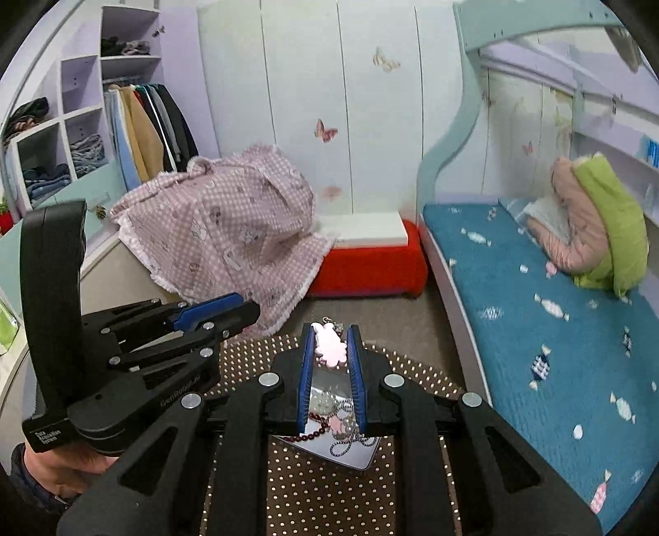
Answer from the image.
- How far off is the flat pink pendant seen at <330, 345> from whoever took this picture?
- roughly 0.120 meters
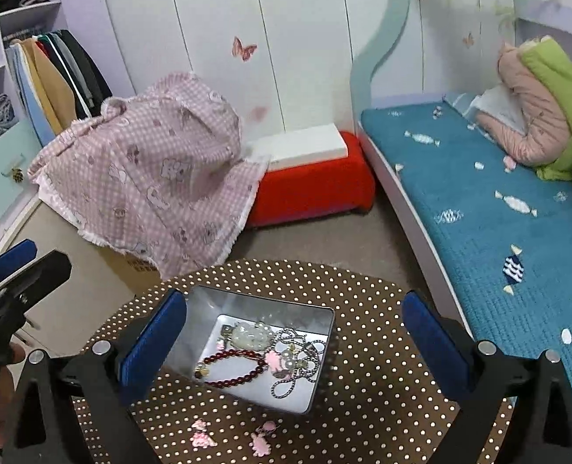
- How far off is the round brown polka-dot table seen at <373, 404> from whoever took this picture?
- roughly 0.205 meters
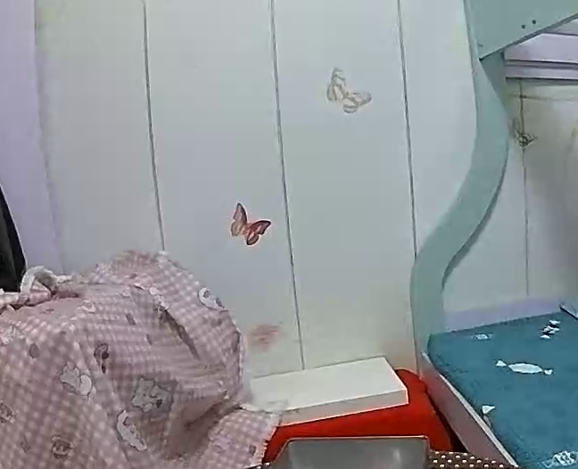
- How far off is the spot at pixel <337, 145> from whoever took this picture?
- roughly 1.720 meters
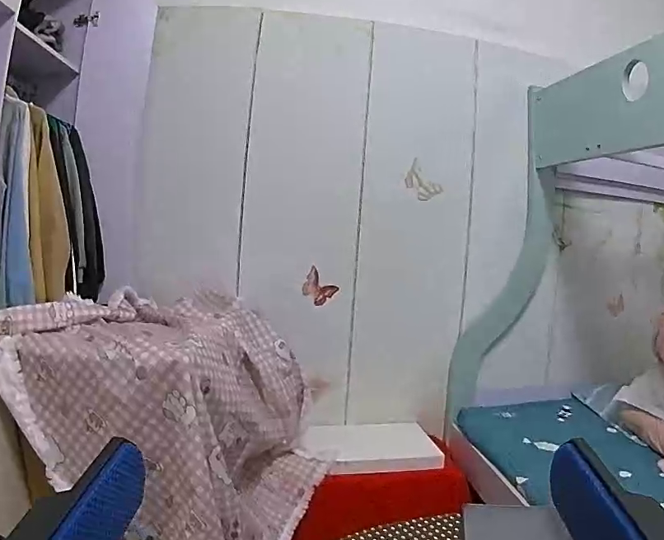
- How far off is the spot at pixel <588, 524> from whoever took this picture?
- roughly 0.086 meters
